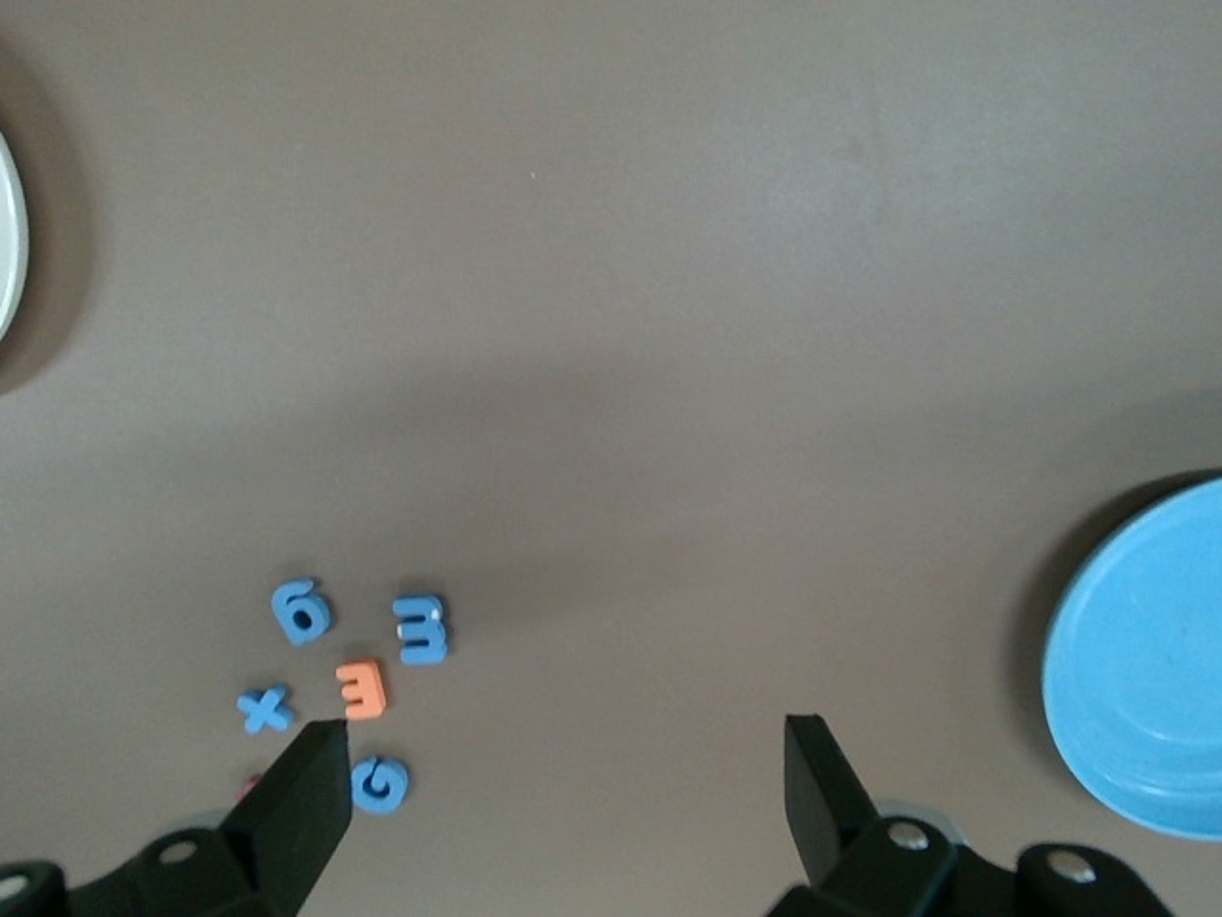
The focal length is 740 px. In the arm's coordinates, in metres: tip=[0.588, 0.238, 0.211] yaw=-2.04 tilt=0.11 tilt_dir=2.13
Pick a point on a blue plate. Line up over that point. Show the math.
Blue plate: pixel (1135, 640)
Spot straight below the gripper: (613, 491)
Gap right in the picture ≈ 0.268 m
Gap up in the picture ≈ -0.080 m
Picture right, in the arm's axes = (cos(yaw), sin(yaw)) = (cos(-2.04), sin(-2.04)) = (-0.452, -0.892)
Picture up, in the arm's axes = (-sin(yaw), cos(yaw)) = (0.892, -0.452)
Move = gap right × picture right + gap up × picture up = 0.268 × (-0.452, -0.892) + (-0.080) × (0.892, -0.452) = (-0.192, -0.203) m
Target = tip + move = (0.588, 0.238) + (-0.192, -0.203) = (0.396, 0.035) m
Distance to move = √((-0.192)² + (-0.203)²) = 0.279 m
Lined up before the move (within 0.02 m)? 0.279 ≥ 0.02, so no
